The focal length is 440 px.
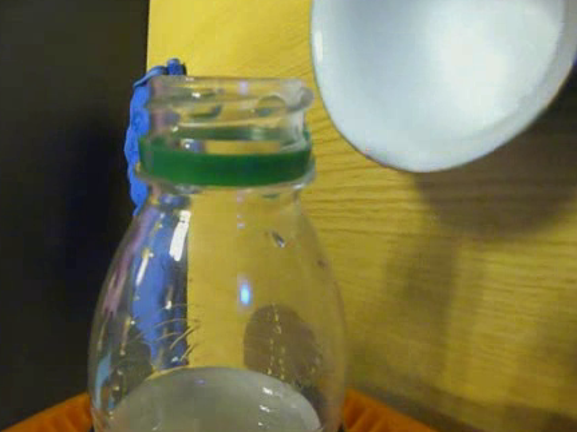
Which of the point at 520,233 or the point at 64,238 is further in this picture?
the point at 64,238

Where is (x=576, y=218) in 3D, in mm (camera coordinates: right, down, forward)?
(86, 2, 107)

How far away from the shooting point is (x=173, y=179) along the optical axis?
0.242 ft

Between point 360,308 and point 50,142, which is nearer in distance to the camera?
point 360,308

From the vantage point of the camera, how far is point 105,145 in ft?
1.592

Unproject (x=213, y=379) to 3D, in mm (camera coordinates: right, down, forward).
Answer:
(-14, 37, 79)

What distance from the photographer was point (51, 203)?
0.437 metres

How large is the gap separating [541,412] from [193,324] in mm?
119

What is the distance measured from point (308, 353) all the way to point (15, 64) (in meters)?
0.509

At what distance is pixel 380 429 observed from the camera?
101mm

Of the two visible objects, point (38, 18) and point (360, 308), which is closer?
point (360, 308)

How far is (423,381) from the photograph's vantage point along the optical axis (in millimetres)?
157

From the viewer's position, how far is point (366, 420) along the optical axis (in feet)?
0.353

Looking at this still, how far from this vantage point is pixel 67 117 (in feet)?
1.484

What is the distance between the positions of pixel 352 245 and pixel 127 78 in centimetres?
44.4

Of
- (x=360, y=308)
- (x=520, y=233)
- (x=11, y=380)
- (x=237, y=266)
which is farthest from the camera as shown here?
(x=11, y=380)

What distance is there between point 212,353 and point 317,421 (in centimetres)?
3.2

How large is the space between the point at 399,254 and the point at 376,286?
22 millimetres

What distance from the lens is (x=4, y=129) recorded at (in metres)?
0.400

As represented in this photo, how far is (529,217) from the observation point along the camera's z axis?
4.78 inches

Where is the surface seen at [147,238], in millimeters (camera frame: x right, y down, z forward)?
(-26, 5, 79)

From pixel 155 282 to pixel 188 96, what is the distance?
0.039 meters

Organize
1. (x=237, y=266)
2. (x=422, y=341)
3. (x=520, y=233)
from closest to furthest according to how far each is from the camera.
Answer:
(x=237, y=266), (x=520, y=233), (x=422, y=341)
